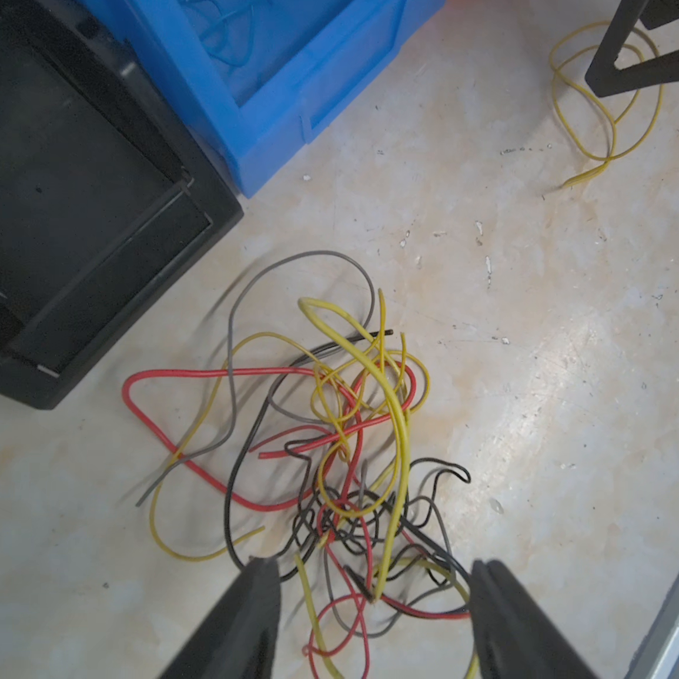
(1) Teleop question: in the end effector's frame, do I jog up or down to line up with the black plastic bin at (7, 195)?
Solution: up
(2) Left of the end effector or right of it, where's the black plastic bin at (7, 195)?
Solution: left
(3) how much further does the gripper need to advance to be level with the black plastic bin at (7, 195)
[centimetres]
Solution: 14.3 centimetres
